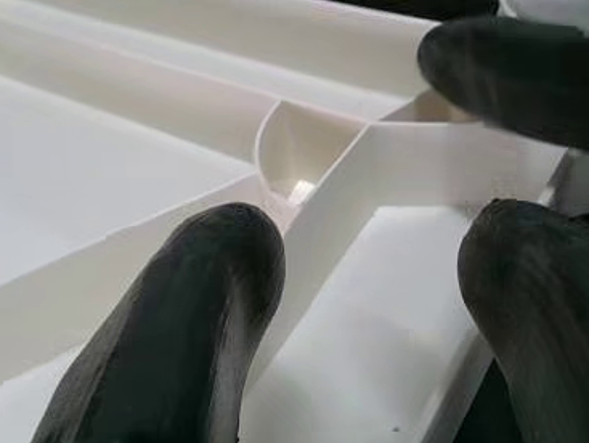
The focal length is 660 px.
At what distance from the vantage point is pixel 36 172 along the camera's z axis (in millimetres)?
238

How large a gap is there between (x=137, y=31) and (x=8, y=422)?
0.165 metres

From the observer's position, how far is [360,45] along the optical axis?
0.682ft

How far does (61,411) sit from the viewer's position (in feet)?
0.206

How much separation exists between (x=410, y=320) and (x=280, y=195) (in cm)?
6.2

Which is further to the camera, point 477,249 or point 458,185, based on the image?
point 458,185

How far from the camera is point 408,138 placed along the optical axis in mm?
177

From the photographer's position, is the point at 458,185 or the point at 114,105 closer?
the point at 458,185

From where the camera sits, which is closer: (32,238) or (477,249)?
(477,249)

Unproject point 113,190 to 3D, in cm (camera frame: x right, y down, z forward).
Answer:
(-6.1, -1.1, 22.4)

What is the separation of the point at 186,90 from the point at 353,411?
127 millimetres

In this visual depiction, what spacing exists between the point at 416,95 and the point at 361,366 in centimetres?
8.9

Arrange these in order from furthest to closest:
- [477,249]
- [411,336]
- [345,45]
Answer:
[345,45] → [411,336] → [477,249]

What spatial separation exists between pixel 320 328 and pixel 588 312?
10.5 centimetres

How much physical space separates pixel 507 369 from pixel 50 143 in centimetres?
20.7

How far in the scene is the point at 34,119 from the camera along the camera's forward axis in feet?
0.855

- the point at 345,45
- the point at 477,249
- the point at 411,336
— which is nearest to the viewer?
the point at 477,249

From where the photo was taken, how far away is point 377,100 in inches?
8.36

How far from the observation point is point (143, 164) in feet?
0.754

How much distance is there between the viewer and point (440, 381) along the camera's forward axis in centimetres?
14.2

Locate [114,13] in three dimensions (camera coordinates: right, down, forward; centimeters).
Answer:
(-7.4, -8.6, 27.3)

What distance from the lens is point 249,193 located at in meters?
0.198

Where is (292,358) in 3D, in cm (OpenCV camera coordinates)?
(0.0, 3.3, 16.2)
